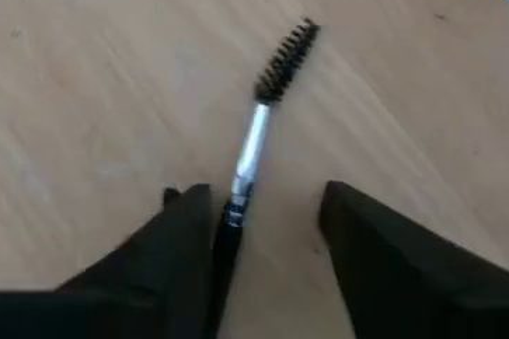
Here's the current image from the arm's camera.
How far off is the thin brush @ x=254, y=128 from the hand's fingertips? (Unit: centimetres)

1.9

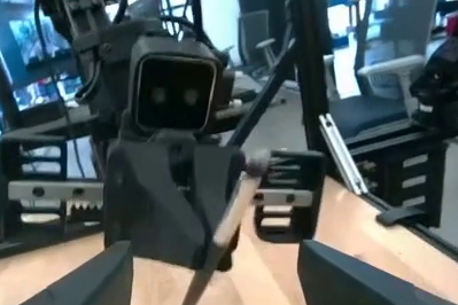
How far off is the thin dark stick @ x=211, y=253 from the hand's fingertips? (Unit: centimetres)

3.5

